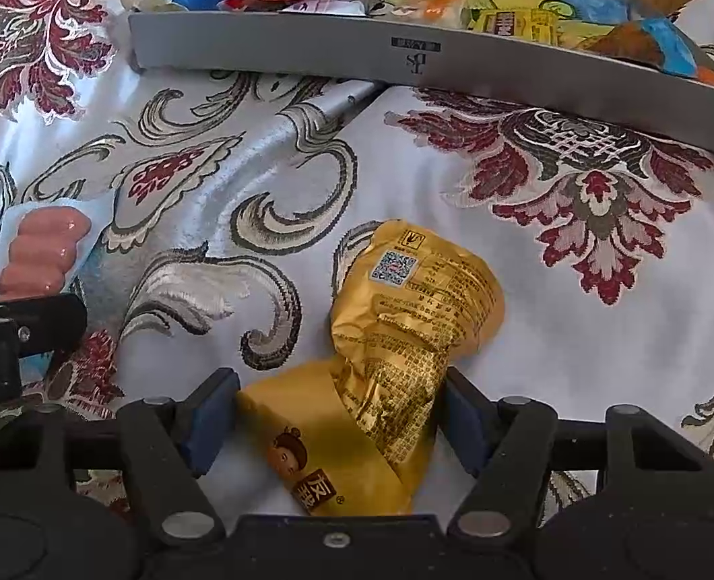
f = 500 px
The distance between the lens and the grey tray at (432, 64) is 23.1 centimetres.
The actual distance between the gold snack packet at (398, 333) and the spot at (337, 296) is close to 3.1 centimetres.
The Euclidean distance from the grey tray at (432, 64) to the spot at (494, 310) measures 13.6 centimetres.
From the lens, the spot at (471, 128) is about 21.9 centimetres away.
